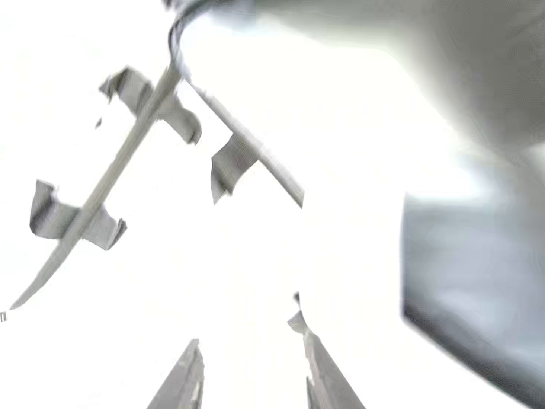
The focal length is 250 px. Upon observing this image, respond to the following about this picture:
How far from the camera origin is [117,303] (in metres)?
0.231

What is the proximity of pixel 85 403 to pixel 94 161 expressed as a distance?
218 mm

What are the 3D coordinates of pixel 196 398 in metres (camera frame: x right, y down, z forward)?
(-0.025, 0.058, 0.077)

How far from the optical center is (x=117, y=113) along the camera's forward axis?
254mm

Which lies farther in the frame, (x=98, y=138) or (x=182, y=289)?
(x=98, y=138)

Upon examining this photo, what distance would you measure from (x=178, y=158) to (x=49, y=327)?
0.725 feet

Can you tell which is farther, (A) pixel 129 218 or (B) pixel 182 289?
(A) pixel 129 218

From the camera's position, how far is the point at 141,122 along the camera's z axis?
25.4cm

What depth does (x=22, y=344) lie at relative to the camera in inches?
9.90

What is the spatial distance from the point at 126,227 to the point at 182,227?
0.232ft

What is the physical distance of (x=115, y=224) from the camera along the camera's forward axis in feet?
0.838

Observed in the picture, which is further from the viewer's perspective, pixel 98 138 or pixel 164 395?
pixel 98 138

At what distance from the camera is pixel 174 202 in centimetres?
24.0

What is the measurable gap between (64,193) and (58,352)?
154 mm

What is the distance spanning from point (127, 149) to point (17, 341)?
0.240 m

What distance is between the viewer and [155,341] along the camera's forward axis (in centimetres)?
21.0

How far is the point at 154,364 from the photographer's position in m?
0.202

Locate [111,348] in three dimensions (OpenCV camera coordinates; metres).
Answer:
(-0.152, 0.126, 0.220)

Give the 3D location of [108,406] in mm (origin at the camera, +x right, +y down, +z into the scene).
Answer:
(-144, 165, 203)

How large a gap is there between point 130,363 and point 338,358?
0.591ft

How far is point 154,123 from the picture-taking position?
265mm
